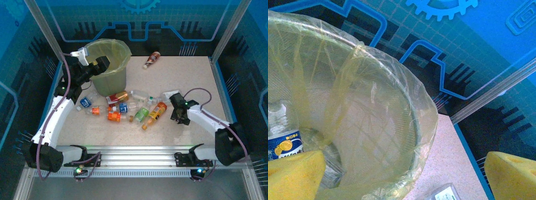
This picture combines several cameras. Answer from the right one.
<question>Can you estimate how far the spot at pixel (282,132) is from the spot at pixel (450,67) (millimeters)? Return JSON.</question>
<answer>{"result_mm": 560}</answer>
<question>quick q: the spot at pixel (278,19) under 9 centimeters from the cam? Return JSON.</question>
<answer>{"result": false}</answer>
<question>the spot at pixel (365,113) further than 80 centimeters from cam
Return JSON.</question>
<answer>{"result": false}</answer>
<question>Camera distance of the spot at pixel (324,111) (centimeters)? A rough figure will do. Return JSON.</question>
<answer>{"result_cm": 36}</answer>
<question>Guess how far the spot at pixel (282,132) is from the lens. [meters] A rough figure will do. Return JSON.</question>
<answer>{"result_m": 0.27}</answer>
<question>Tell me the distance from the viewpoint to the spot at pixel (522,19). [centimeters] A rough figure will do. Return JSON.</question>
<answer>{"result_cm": 53}</answer>
